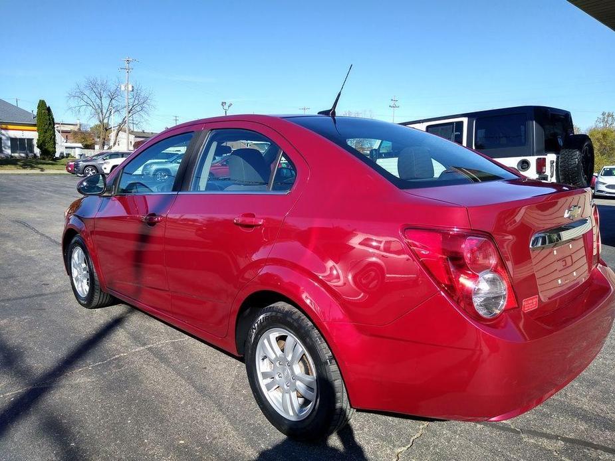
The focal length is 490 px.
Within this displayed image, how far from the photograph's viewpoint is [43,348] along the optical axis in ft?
12.0

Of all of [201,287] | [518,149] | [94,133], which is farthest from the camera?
[94,133]

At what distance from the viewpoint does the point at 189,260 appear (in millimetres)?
3002

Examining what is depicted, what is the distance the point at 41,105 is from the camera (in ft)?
161

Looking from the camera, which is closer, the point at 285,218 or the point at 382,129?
the point at 285,218

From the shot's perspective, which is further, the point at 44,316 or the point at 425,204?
the point at 44,316

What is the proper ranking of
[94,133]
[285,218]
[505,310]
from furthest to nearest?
[94,133], [285,218], [505,310]

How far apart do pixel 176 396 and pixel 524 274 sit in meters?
2.10

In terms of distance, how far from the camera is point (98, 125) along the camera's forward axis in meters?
71.0

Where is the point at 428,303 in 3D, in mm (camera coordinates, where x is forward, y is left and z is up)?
(1936, -480, -291)

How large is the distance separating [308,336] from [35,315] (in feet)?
10.6

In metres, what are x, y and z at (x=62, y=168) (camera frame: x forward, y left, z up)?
(39.69, 19.94, 5.05)

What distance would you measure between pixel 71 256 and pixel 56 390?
1.92 metres

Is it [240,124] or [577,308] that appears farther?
[240,124]

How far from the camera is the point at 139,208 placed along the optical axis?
11.5ft

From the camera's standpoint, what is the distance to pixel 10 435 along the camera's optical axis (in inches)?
100

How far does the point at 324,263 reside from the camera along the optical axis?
2.21 m

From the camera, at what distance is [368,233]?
82.5 inches

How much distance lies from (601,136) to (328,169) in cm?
3971

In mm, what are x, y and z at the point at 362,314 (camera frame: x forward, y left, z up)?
(2102, -238, -362)

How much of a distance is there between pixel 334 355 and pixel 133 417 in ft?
4.28

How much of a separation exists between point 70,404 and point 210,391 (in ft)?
2.64

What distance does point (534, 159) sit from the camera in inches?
353
